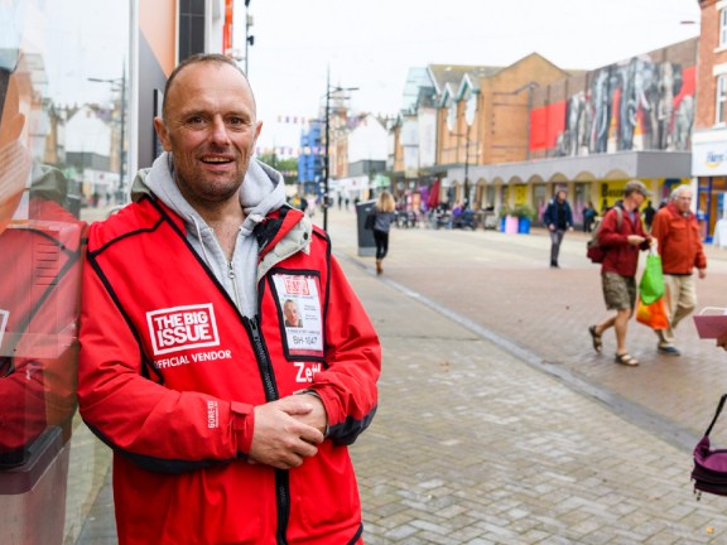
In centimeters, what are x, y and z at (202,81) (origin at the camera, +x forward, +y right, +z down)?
(206, -40, -48)

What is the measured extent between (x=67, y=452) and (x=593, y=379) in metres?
6.35

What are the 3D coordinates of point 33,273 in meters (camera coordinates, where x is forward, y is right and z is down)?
(1.89, -0.76, 0.00)

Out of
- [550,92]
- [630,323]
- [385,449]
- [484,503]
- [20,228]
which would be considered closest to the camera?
[20,228]

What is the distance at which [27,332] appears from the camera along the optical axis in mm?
1844

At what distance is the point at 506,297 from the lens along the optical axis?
13964 millimetres

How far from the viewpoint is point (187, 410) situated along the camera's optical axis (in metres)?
1.80

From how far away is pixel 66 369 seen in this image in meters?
1.94

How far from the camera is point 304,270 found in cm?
217

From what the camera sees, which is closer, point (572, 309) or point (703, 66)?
point (572, 309)

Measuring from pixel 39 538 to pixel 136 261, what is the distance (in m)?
0.77

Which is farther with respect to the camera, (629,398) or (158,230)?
(629,398)

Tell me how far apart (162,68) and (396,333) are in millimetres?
4262

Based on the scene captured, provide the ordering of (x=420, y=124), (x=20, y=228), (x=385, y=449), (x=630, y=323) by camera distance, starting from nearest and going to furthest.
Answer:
(x=20, y=228)
(x=385, y=449)
(x=630, y=323)
(x=420, y=124)

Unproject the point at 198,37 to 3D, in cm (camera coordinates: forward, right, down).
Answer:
(961, -192, -275)

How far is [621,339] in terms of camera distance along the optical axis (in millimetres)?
8555

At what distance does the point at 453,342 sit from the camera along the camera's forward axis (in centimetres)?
956

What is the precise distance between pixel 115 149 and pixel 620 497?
11.4 ft

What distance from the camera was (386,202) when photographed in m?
17.3

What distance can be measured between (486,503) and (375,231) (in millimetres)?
13095

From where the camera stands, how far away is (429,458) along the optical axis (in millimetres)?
5273

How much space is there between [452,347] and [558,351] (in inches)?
46.2

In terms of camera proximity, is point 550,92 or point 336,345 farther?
point 550,92
